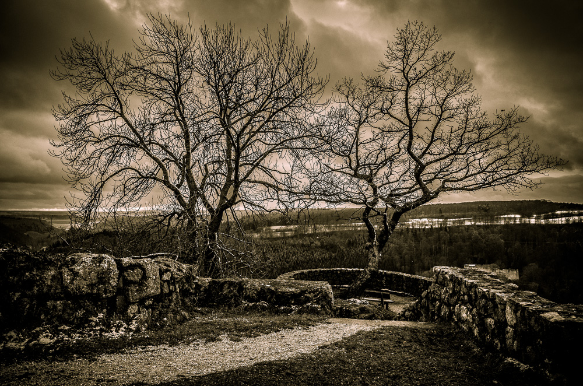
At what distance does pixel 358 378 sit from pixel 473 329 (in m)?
2.57

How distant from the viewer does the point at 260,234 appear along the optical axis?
1373 cm

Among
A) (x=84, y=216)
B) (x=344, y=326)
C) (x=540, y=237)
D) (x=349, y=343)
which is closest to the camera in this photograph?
(x=349, y=343)

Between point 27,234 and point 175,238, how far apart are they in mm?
3661

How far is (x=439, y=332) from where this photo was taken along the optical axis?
16.9 feet

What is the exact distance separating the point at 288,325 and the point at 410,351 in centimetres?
205

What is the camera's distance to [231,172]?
382 inches

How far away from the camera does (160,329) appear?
4930 mm

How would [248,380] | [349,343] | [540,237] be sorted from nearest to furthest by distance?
[248,380]
[349,343]
[540,237]

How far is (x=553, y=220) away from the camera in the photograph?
15938 mm

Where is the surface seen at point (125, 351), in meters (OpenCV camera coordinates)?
(-2.22, 2.12, 3.94)

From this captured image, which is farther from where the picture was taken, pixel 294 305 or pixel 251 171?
pixel 251 171

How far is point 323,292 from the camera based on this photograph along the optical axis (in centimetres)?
651

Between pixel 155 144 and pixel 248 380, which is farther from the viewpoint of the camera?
pixel 155 144

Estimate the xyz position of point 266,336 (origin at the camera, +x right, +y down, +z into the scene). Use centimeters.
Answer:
(-40, 232, 479)

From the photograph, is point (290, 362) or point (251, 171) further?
point (251, 171)

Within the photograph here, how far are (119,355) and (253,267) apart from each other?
6484 mm

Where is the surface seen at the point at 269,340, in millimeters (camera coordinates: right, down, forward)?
(-342, 2305, 4633)

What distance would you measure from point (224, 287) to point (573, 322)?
5.63 metres

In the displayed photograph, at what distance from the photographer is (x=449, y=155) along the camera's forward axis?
10.8 m

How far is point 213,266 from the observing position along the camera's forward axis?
921 centimetres

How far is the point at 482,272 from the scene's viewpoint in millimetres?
6129

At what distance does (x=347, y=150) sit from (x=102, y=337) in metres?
9.90
